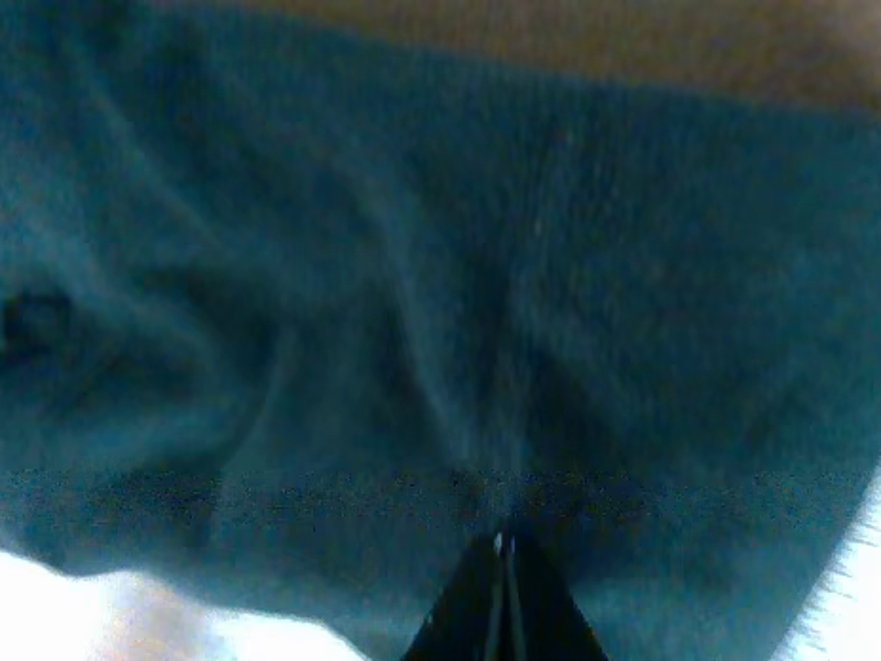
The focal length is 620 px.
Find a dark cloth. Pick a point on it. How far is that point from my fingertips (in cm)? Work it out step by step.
Where the fingertips would meet: at (502, 566), depth ≈ 9.5 cm
Dark cloth: at (363, 301), depth ≈ 14.1 cm
Ahead = object depth − fingertip depth = 14.1 − 9.5 = 4.6 cm
Right of the fingertips ≈ -3.2 cm
Down from the fingertips ≈ -4.4 cm
Total distance = √(ahead² + right² + down²) = √(4.6² + (-3.2)² + (-4.4)²) = 7.1 cm
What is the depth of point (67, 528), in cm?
17.0
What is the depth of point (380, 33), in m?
0.132
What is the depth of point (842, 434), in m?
0.113
